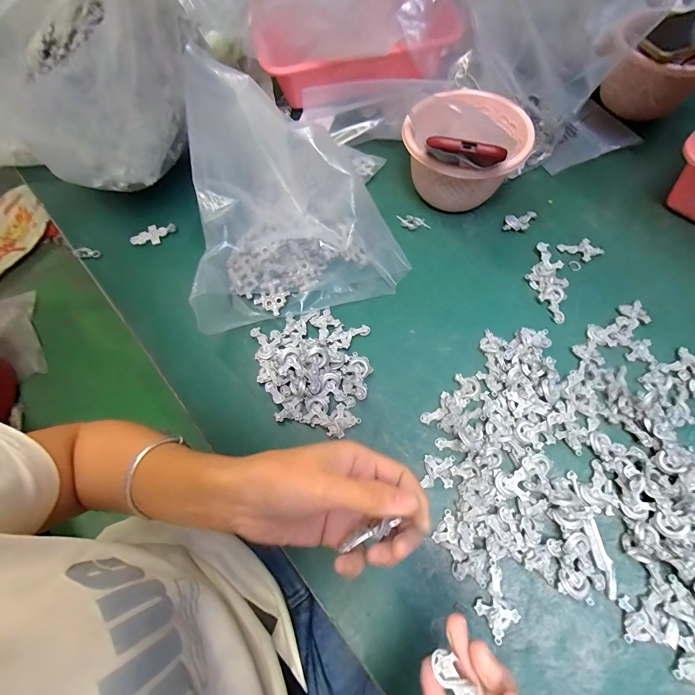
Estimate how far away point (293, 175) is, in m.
0.346
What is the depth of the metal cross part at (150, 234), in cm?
46.2
